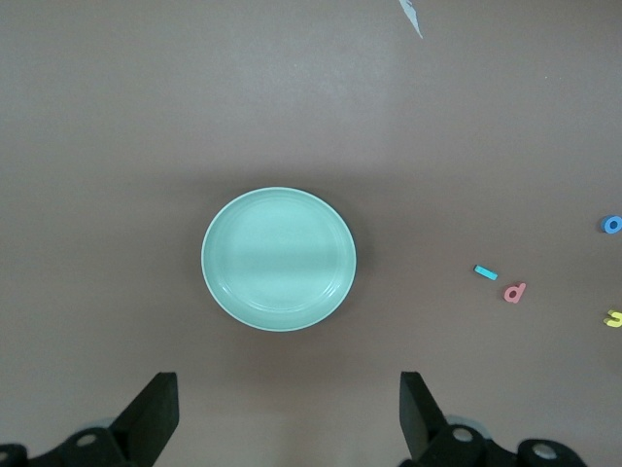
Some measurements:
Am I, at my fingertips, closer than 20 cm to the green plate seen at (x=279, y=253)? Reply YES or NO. NO
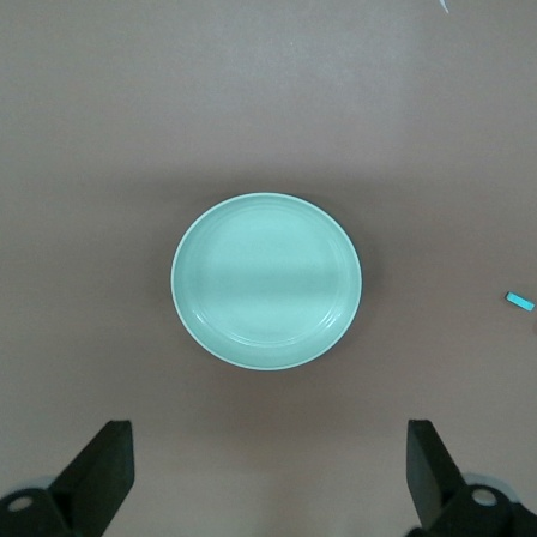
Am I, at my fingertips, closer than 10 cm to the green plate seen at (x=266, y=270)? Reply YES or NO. NO
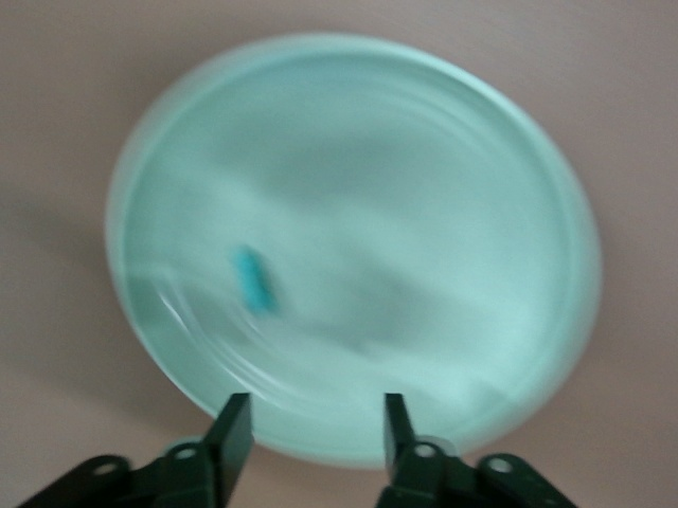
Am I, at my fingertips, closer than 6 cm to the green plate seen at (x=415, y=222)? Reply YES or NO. NO
